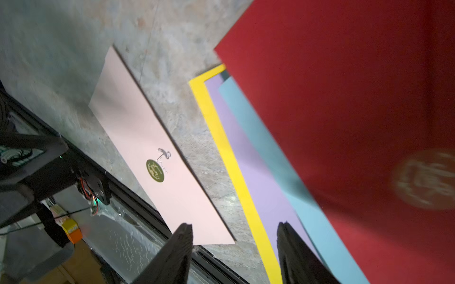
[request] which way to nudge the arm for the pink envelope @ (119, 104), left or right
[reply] Left
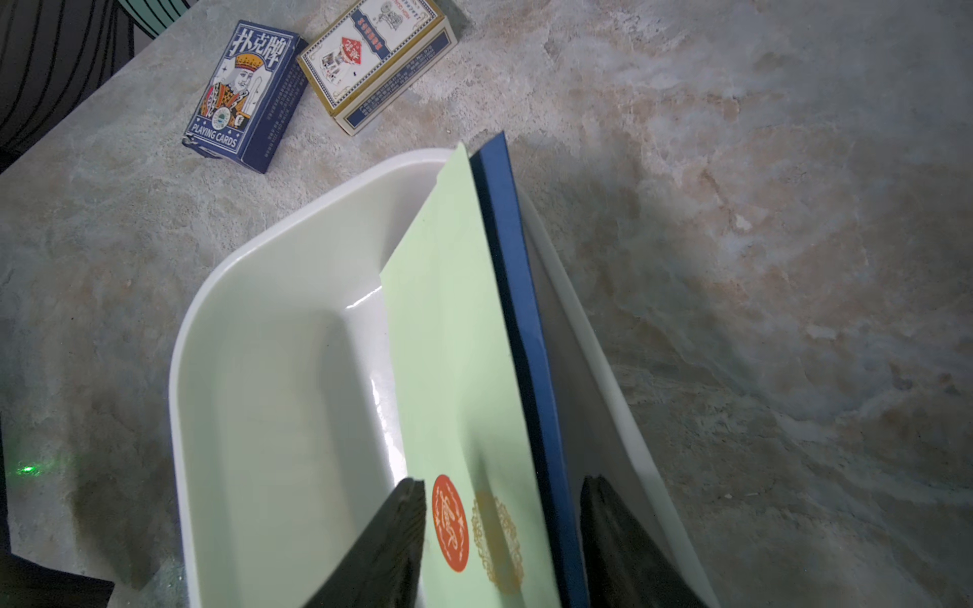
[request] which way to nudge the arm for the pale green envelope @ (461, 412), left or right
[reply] Left
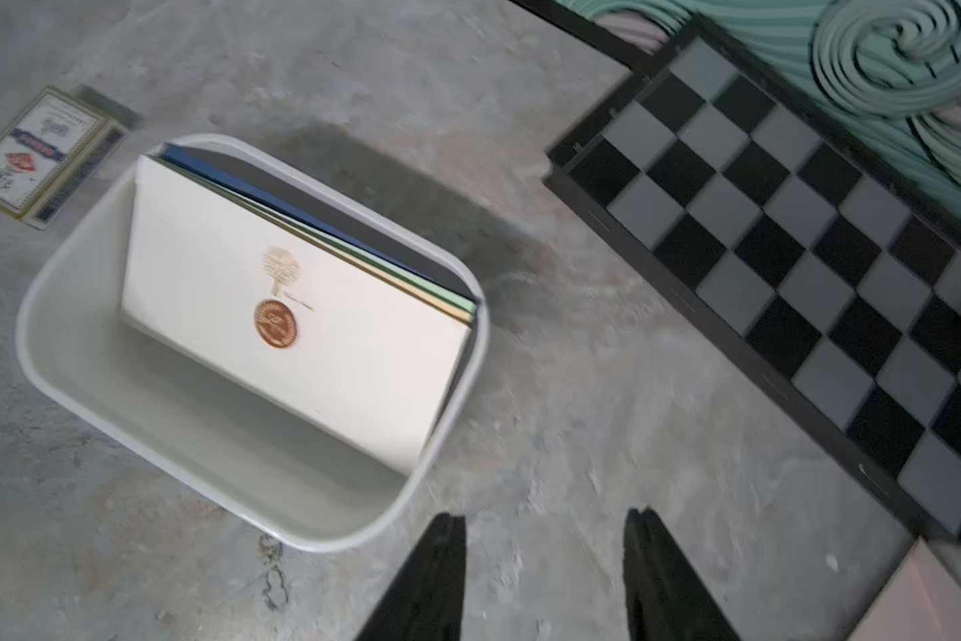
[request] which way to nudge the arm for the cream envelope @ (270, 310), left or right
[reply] Left
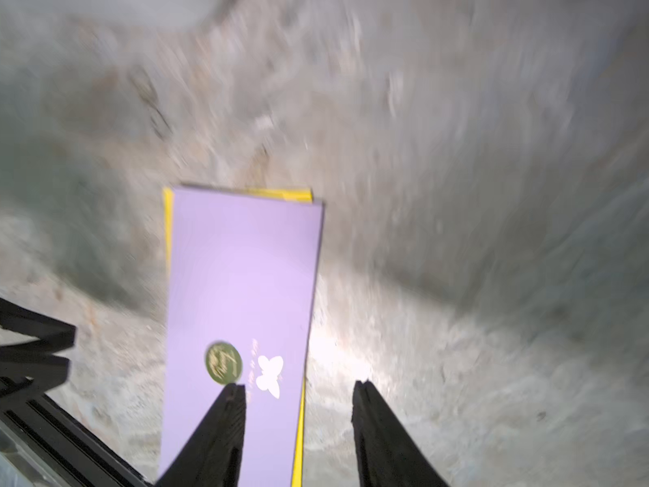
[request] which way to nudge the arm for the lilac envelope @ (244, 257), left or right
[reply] Left
